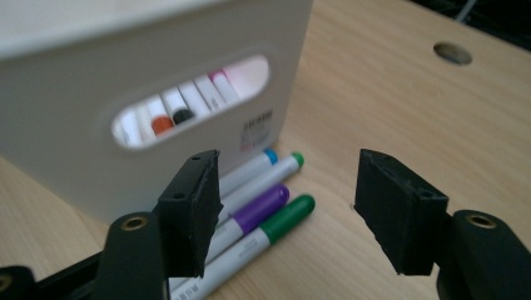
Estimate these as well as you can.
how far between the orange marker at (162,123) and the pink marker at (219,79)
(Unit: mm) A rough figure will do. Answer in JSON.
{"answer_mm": 73}

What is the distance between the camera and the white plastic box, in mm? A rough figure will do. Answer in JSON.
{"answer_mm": 85}

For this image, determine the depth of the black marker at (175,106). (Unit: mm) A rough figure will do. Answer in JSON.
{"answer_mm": 232}

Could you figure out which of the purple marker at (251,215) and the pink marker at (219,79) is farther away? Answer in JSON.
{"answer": "pink marker"}

